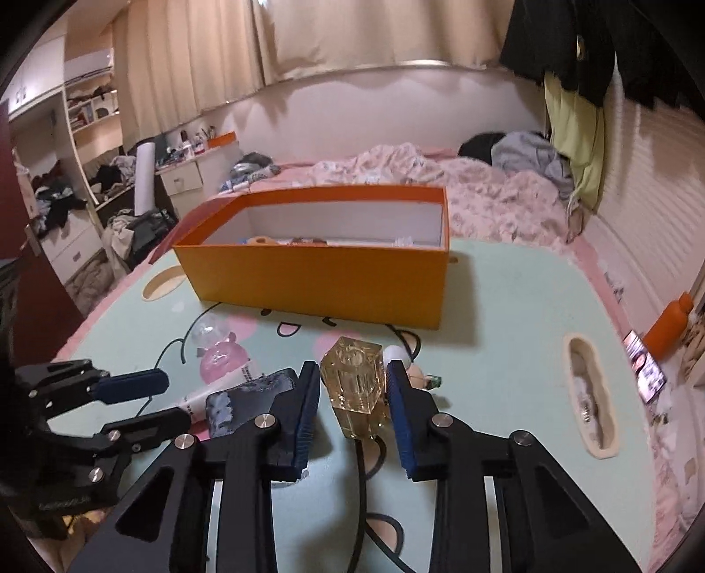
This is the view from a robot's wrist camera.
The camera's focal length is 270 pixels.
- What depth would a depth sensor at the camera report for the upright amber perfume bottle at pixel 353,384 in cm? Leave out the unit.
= 9.8
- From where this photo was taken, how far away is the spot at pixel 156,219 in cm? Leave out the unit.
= 144.6
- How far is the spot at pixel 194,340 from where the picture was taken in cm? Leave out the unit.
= 21.2
